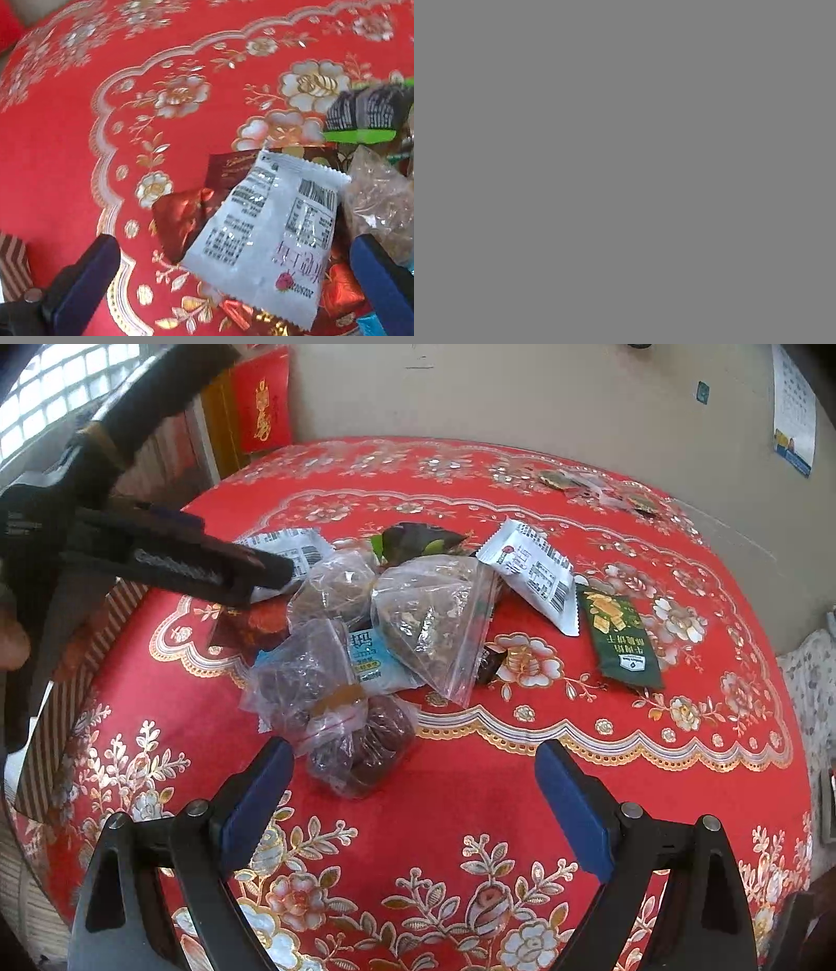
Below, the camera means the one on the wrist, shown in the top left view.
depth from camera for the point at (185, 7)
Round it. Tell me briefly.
The scene depth at the point at (185, 7) is 29 centimetres.
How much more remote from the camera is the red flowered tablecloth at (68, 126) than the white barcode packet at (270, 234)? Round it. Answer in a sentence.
The distance from the camera to the red flowered tablecloth at (68, 126) exceeds that to the white barcode packet at (270, 234) by 13 centimetres.
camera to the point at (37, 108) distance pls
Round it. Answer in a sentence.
The photo places the point at (37, 108) at a depth of 27 centimetres.
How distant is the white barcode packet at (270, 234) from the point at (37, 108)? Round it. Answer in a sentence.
distance from the point at (37, 108) to the white barcode packet at (270, 234) is roughly 29 centimetres
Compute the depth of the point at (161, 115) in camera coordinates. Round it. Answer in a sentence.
The camera is separated from the point at (161, 115) by 22 centimetres.
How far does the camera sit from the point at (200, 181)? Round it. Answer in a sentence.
The distance from the camera to the point at (200, 181) comes out to 18 centimetres.
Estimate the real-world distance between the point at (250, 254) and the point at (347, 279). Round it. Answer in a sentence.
The distance from the point at (250, 254) to the point at (347, 279) is 5 centimetres.
